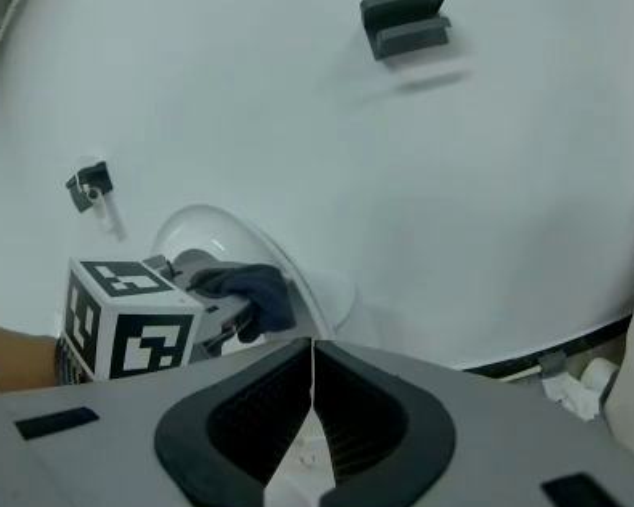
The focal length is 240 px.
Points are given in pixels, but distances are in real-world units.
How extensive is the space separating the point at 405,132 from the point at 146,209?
32.17 inches

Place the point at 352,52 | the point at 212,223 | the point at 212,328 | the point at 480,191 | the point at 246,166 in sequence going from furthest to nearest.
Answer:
the point at 246,166
the point at 480,191
the point at 352,52
the point at 212,223
the point at 212,328

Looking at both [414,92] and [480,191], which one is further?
[480,191]

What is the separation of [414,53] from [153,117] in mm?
724

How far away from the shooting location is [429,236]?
1.819 feet

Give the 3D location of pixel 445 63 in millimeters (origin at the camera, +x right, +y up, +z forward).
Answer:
(275, 392, 380)

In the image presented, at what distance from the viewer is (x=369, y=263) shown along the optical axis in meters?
0.620

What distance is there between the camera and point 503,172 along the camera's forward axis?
0.450 meters

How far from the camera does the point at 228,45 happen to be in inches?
17.53

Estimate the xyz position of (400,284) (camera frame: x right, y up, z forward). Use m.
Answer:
(0.220, -0.086, 0.627)

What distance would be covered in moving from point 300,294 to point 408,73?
49.0cm

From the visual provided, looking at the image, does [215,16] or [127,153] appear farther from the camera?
[127,153]

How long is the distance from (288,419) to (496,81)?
2.129ft

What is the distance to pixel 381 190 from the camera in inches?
20.97

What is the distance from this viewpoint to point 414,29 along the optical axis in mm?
309

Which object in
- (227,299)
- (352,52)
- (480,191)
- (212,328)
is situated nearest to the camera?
(212,328)

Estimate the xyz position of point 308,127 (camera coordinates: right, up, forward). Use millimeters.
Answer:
(-18, 286, 504)

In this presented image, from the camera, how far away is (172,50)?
46.7 centimetres

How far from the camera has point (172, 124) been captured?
0.564 m

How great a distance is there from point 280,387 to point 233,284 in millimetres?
167

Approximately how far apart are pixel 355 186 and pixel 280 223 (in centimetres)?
21.8

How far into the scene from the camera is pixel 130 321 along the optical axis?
4.85 inches

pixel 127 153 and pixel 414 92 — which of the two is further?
pixel 127 153
